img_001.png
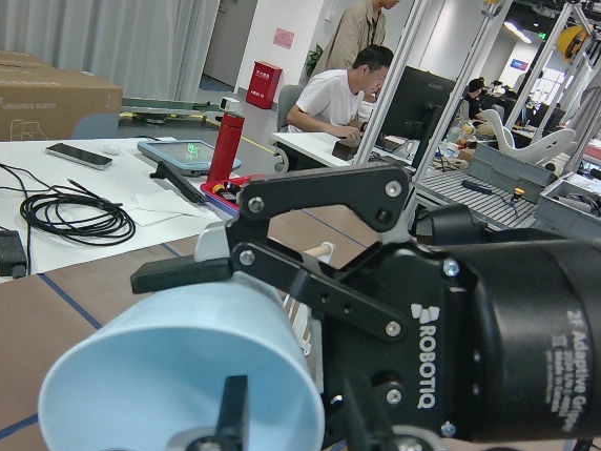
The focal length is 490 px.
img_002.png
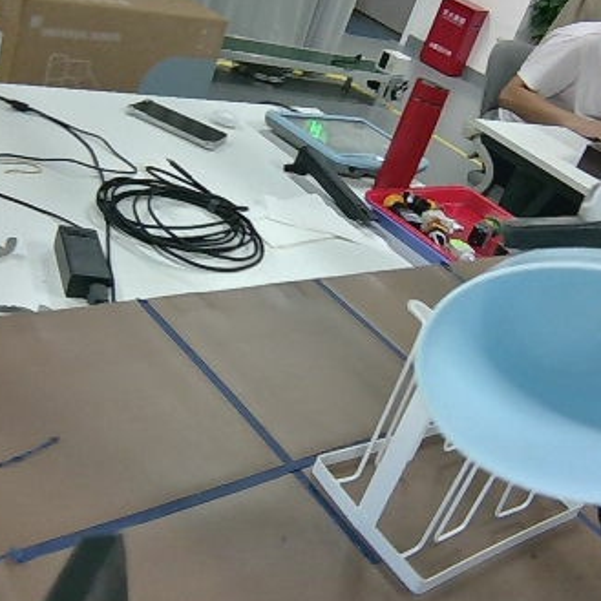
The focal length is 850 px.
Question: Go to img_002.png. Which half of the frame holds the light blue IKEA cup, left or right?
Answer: right

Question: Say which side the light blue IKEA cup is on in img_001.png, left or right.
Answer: left

